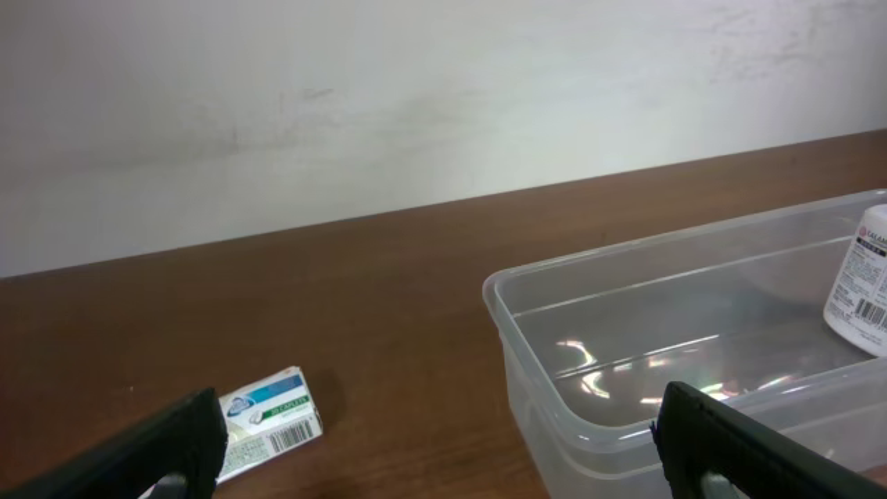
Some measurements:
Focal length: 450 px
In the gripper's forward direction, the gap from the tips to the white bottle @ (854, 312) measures 197 mm.
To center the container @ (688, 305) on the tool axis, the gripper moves 176 mm right and 106 mm down.
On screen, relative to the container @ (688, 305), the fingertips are lower.
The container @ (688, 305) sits 289 mm from the gripper's fingertips.
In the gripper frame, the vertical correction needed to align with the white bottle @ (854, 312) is 108 mm down.
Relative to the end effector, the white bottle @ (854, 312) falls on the right.
